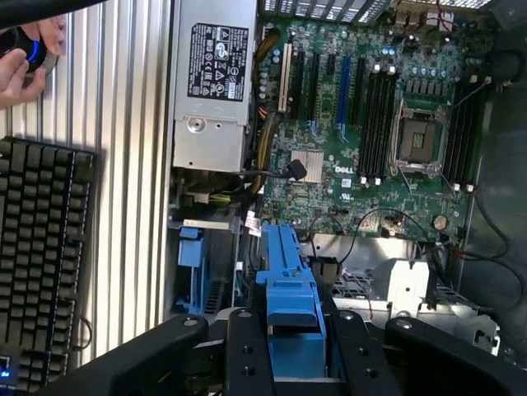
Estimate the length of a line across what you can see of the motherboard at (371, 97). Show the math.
Physical size ~ 26.1 cm
Edges: (364, 214), (376, 24)
Apparent size = sqrt((376 - 364)**2 + (214 - 24)**2) = 190 px
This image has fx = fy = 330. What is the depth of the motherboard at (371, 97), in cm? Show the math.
Distance from the camera = focal length * physical size / apparent size = 330 * 26.1 / 190 = 45.3 cm
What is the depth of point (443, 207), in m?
0.47
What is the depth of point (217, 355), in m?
0.10
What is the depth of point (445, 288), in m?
0.47
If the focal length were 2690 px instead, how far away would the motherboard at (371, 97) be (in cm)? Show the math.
Distance from the camera = focal length * physical size / apparent size = 2690 * 26.1 / 190 = 369.5 cm
